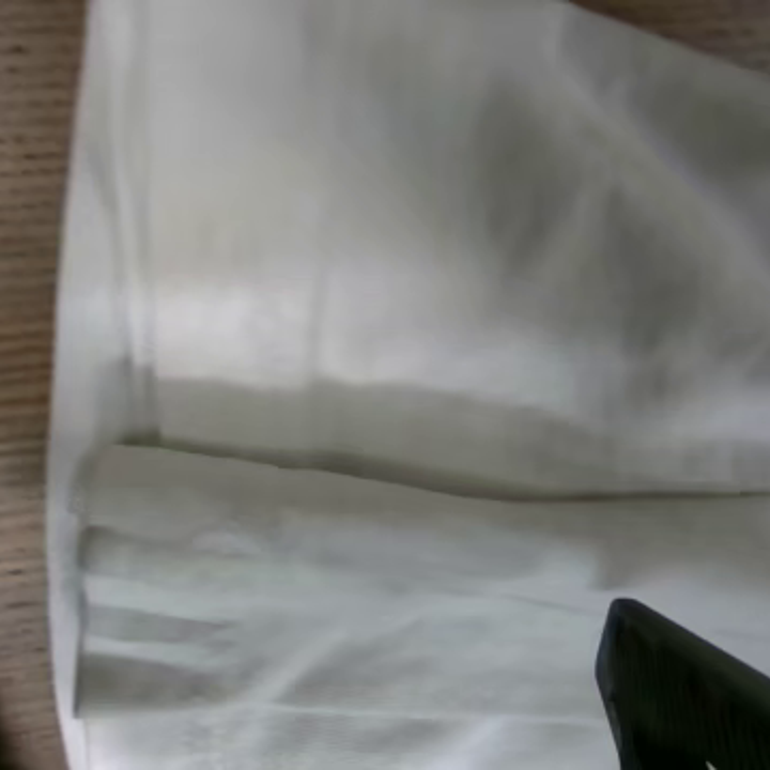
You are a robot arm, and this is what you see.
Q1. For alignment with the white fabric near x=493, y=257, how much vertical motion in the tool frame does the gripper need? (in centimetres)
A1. up by 4.3 cm

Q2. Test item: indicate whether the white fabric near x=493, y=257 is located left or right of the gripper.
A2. right

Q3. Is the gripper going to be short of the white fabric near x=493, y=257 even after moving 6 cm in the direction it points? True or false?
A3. false

